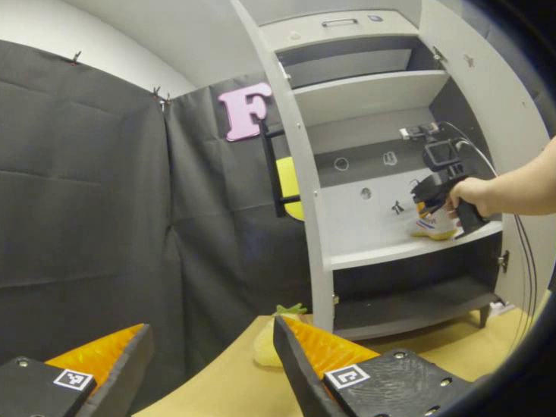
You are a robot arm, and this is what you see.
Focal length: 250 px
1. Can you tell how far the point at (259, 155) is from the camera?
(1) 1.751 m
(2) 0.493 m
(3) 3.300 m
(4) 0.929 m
(4)
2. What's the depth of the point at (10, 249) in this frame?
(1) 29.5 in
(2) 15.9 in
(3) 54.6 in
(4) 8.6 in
(2)
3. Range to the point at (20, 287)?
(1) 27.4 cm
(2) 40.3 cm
(2)
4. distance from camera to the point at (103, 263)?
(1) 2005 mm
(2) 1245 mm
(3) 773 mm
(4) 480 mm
(3)
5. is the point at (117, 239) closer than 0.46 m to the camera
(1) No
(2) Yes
(1)
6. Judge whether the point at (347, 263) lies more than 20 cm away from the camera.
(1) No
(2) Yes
(2)
